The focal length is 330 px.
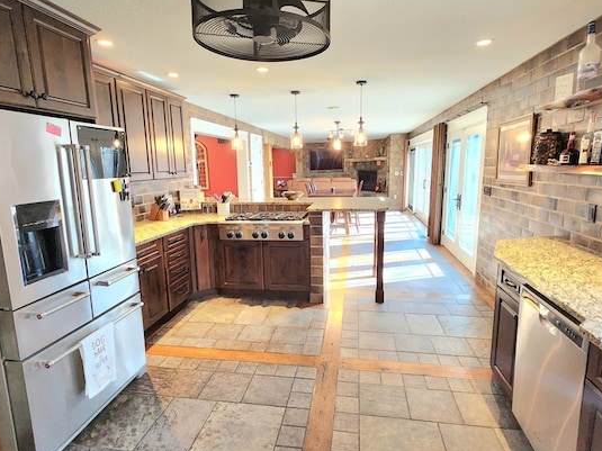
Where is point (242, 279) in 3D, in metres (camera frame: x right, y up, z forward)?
(-0.65, -0.60, 3.68)

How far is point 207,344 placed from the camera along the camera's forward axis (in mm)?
2793

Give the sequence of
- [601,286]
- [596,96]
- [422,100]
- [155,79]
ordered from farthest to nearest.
[422,100], [155,79], [596,96], [601,286]

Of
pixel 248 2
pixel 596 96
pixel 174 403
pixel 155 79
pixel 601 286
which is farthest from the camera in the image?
pixel 155 79

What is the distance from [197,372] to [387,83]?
330cm

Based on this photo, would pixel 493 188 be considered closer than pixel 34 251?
No

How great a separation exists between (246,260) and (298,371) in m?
1.52

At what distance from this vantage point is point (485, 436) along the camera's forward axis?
5.89 feet

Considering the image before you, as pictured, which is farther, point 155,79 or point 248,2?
point 155,79

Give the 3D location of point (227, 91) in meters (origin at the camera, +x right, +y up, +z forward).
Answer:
(-0.85, 1.57, 3.87)

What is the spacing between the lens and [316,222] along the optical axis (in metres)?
3.38

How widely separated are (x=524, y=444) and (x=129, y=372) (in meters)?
2.36

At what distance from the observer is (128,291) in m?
2.22

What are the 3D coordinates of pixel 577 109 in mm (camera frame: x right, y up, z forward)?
(1876, 786, 2203)

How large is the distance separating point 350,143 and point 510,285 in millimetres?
10306

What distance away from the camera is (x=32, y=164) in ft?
5.08

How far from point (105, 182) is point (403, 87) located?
320 cm

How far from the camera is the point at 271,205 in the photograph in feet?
13.1

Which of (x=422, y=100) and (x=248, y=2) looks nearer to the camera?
(x=248, y=2)

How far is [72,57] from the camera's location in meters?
1.93

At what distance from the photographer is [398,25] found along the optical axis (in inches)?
80.8

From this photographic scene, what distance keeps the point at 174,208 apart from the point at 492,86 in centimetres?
383

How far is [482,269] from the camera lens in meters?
3.87
